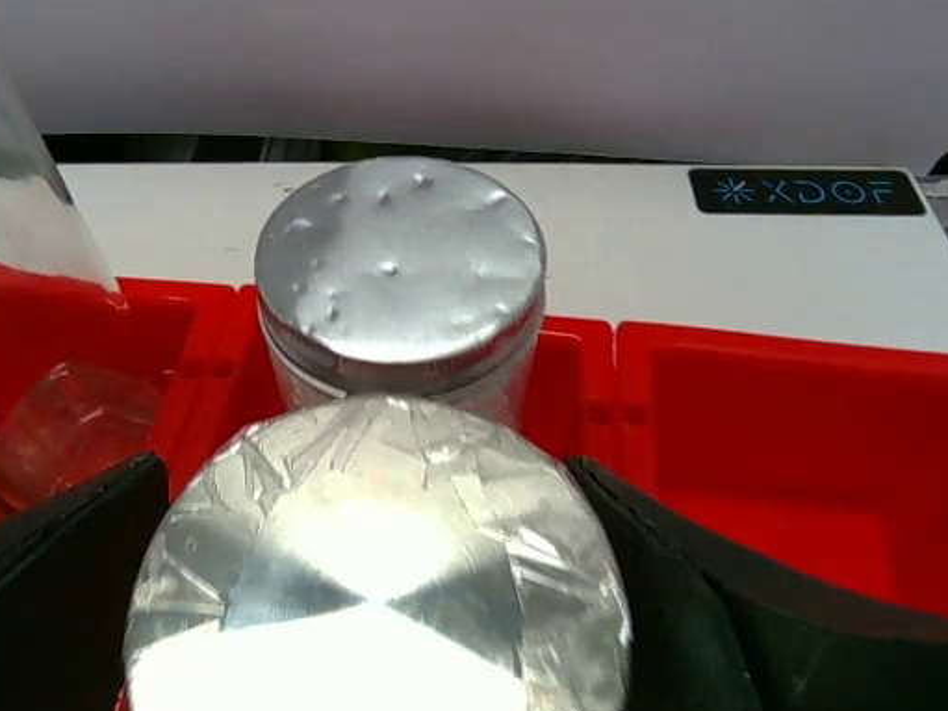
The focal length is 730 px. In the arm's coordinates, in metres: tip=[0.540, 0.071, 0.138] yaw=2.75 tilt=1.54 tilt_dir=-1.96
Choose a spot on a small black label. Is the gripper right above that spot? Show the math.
Small black label: pixel (806, 190)
Where the gripper would land: (361, 472)
Gap right in the image ≈ 0.209 m
Gap up in the image ≈ 0.226 m
Image right, in the arm's axes = (cos(yaw), sin(yaw)) = (cos(2.75), sin(2.75)) = (-0.924, 0.382)
Image up, in the arm's axes = (-sin(yaw), cos(yaw)) = (-0.382, -0.924)
Move = gap right × image right + gap up × image up = 0.209 × (-0.924, 0.382) + 0.226 × (-0.382, -0.924) = (-0.279, -0.129) m
Goal = tip + move = (0.540, 0.071) + (-0.279, -0.129) = (0.261, -0.058) m
Length of the move = √((-0.279)² + (-0.129)²) = 0.307 m
Lined up (within 0.02 m)? 0.307 ≥ 0.02, so no
